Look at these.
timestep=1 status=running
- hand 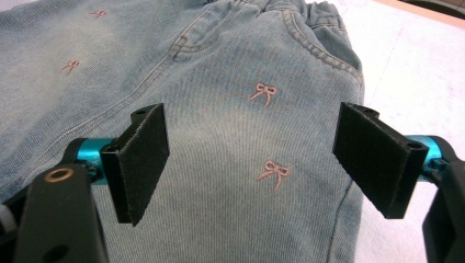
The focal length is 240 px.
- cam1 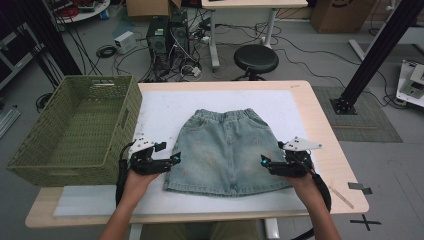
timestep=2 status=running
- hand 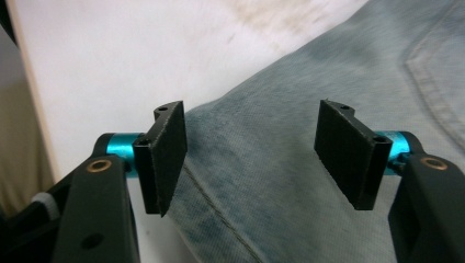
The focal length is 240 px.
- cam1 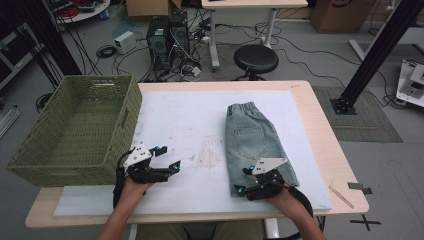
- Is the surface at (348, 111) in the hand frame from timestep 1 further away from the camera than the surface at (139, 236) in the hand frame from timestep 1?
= no
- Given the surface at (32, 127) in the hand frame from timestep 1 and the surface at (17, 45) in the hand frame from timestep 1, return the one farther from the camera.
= surface at (17, 45) in the hand frame from timestep 1
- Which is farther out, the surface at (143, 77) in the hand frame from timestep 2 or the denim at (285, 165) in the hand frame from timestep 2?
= surface at (143, 77) in the hand frame from timestep 2
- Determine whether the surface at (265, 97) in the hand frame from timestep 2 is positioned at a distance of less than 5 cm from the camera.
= no
